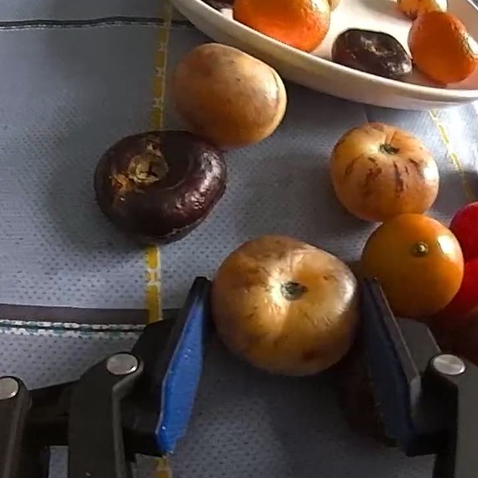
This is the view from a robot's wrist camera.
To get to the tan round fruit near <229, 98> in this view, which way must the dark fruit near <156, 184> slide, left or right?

right

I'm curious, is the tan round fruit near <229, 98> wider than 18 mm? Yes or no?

Yes.

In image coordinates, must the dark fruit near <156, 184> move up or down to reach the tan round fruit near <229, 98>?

up

